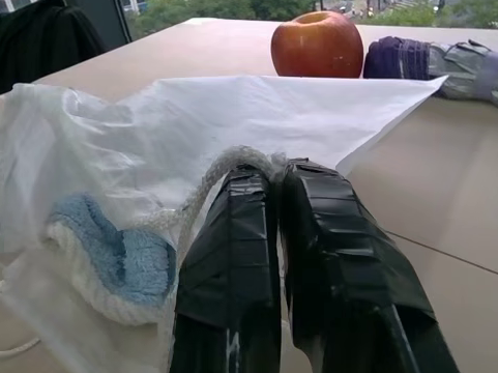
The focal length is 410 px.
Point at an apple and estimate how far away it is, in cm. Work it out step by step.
Position in the image: (317, 45)
Endpoints: (271, 44), (362, 44)
Apparent span = 362 - 271 = 91 px
Real span ≈ 8.5 cm
Distance = focal length × real span / apparent span = 410 × 8.5 / 91 = 38.3 cm
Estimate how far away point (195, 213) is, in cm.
11.6
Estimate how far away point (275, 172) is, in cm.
9.1
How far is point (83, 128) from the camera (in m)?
0.185
